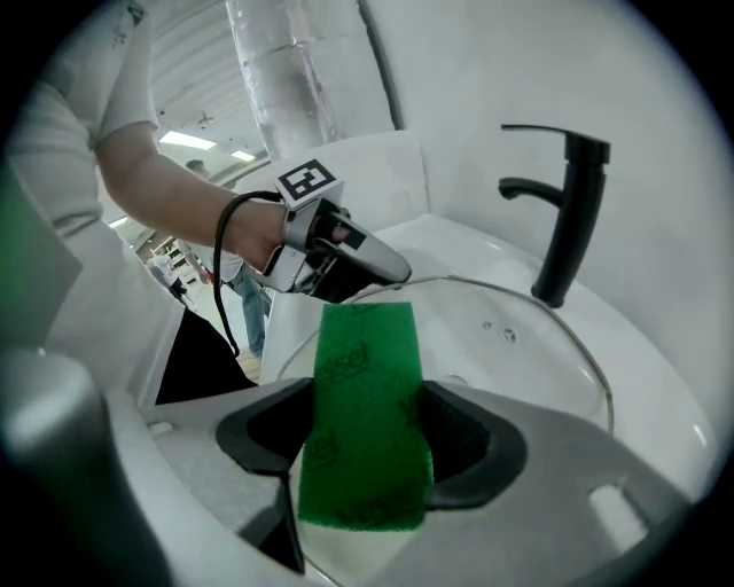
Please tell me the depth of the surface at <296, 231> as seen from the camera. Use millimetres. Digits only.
158
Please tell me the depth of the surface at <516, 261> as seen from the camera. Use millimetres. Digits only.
221
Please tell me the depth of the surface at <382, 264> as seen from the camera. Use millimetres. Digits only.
178
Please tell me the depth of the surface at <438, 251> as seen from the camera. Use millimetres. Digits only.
307
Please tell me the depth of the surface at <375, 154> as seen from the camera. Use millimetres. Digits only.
371
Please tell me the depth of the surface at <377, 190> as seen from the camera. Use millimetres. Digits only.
419
